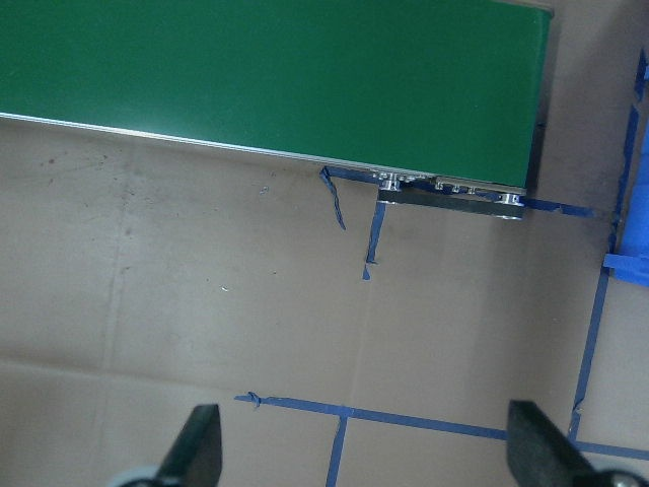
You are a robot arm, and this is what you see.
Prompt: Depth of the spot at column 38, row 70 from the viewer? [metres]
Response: 0.396 metres.

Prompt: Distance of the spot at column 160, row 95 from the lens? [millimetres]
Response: 398 millimetres.

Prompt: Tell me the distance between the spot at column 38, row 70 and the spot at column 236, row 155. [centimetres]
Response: 18.1 centimetres.

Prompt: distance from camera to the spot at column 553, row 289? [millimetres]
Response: 482 millimetres.

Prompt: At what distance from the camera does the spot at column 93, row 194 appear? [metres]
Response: 0.471 metres.

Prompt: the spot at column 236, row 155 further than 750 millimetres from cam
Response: No.

